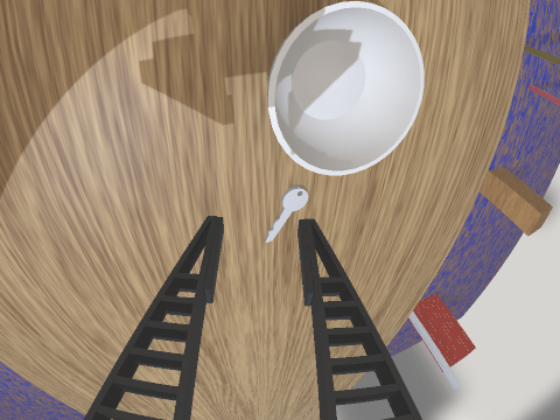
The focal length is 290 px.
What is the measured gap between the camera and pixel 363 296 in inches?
13.06

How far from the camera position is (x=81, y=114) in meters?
0.116

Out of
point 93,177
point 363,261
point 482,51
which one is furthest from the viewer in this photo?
point 363,261

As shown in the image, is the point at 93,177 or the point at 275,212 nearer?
the point at 93,177

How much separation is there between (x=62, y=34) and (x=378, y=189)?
0.233 m

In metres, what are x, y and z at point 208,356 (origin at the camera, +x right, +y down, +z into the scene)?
(-0.082, 0.173, 0.303)

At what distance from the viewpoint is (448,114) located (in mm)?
201

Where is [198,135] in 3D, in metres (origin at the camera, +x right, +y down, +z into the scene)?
(-0.043, -0.040, 0.148)

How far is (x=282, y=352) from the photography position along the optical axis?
360 millimetres

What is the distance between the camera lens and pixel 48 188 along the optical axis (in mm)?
130

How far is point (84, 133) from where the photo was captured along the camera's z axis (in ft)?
0.402

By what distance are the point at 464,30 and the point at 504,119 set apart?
130mm

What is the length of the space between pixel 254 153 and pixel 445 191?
206mm

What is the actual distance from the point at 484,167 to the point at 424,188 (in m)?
0.103

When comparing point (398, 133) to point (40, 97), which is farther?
point (398, 133)

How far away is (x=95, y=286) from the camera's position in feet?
0.607

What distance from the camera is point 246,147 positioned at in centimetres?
16.3
